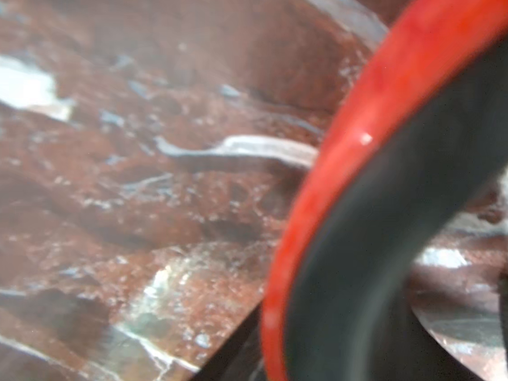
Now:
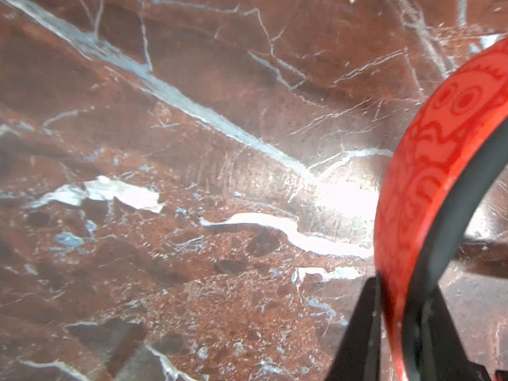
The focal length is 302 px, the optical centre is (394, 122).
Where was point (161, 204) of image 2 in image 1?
[66, 102]
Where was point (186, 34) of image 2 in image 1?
out of view
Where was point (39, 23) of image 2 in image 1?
out of view
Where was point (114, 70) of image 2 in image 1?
out of view
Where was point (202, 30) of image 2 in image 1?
out of view
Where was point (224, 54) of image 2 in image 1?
out of view
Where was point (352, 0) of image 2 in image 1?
out of view
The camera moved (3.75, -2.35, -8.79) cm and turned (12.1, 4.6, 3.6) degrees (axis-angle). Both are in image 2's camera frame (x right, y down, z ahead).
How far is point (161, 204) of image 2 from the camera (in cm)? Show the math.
Match in image 1: (66, 102)
Lens distortion: small
Corrected for the turn = (66, 102) rotated by (-12.1, -4.6, -3.6) degrees = (3, 191)
Disparity in x = 3 − 161 = -158 px
Pixels from centre = 3 − 394 = -391 px
Depth = (focal length × move right − pixels from centre × move ahead) ÷ disparity = (302 × 3.75 − (-391) × (-8.79)) ÷ (-158) = (1132.5 − 3436.89) ÷ (-158) = -2304.39 ÷ (-158) = 14.6 cm
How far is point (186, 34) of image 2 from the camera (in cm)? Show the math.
Match in image 1: out of view, so can't triangulate
Depth by eye ≈ 12.4 cm
